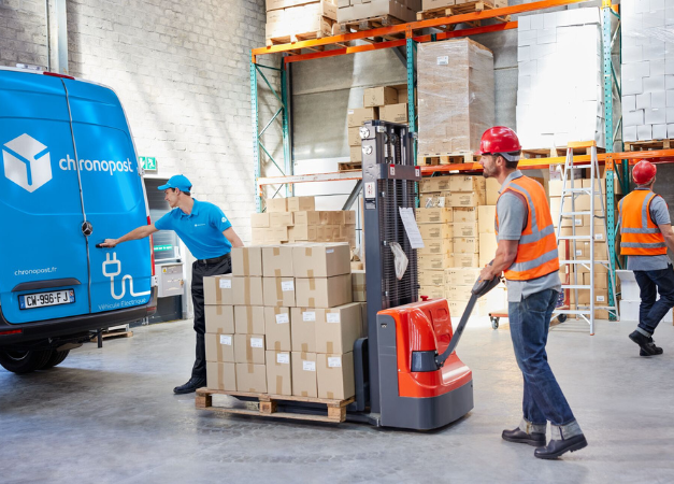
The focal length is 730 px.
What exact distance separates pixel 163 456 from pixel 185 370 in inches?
109

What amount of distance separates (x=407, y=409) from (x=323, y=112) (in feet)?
32.1

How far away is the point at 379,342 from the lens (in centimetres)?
493

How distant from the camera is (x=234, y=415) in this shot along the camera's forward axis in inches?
219

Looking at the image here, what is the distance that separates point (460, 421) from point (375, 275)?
3.99ft

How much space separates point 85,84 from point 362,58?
7941 mm

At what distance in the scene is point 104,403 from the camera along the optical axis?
6.10 meters

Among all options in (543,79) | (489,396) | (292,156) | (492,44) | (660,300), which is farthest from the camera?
(292,156)

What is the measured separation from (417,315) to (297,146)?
977 centimetres

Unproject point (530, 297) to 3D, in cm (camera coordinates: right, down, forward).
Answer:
(111, 32, 420)

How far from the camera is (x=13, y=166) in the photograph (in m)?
5.52

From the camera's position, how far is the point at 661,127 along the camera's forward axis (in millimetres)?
9367

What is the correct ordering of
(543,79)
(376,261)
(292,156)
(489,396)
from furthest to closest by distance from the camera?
1. (292,156)
2. (543,79)
3. (489,396)
4. (376,261)

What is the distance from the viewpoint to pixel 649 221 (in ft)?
23.8

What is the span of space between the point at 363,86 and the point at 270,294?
882 cm

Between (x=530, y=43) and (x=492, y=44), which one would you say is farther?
(x=492, y=44)

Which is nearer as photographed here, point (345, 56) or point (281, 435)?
point (281, 435)

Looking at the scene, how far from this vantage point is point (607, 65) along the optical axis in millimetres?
10016

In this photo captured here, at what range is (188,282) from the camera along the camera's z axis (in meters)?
11.5

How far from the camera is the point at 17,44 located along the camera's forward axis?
933 cm

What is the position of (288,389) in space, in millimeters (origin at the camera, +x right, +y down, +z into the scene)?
(-343, 1049, 5211)

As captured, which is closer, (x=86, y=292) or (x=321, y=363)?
(x=321, y=363)

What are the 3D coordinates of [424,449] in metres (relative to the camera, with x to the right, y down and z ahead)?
(0.54, 1.29, 4.57)
